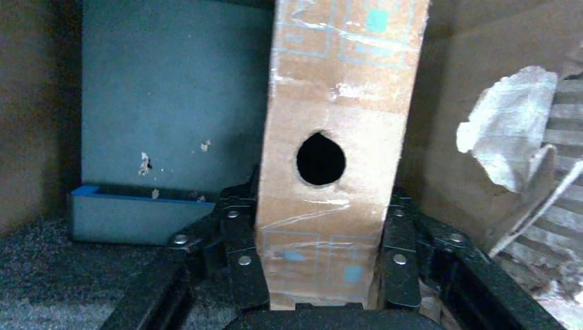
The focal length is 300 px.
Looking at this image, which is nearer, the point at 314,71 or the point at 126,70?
the point at 314,71

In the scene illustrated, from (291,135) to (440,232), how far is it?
0.214 ft

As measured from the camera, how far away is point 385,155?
10.8 cm

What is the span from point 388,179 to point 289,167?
0.121ft

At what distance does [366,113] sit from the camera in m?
0.10

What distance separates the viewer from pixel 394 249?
0.323ft

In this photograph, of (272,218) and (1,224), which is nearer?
(272,218)

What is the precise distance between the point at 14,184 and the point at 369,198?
0.24m

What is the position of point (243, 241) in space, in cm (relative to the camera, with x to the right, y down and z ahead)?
(-1.7, 2.5, 10.1)

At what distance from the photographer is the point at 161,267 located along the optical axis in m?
0.09

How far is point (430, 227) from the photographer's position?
4.47 inches

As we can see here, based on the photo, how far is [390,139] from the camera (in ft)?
0.35

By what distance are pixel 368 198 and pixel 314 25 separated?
6.3 cm

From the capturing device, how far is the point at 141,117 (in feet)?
0.75

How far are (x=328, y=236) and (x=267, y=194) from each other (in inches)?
1.12

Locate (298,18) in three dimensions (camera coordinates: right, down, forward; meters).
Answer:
(0.001, -0.049, 0.097)

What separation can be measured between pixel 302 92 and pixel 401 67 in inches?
1.35

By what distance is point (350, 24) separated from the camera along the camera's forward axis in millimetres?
97

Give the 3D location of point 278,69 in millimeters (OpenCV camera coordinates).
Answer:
(-5, -33, 100)

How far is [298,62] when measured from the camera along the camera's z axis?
9.9 cm

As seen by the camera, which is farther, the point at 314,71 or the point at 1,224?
the point at 1,224
